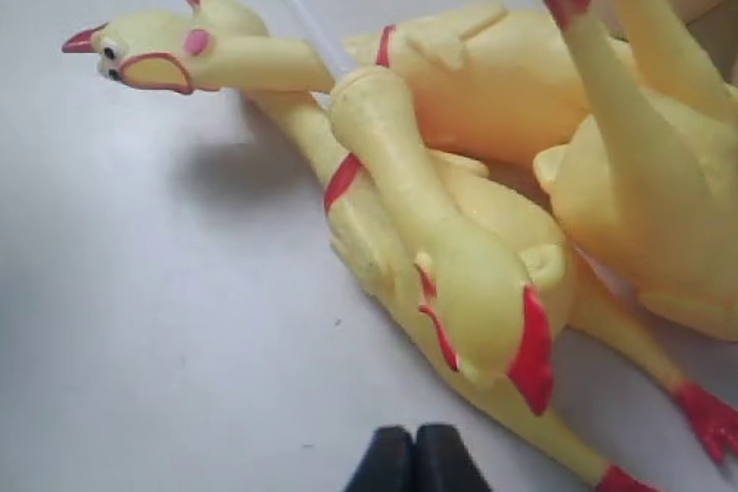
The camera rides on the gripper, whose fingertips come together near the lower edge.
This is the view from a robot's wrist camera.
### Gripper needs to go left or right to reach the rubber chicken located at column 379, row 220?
left

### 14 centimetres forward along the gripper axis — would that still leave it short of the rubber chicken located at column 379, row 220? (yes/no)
yes

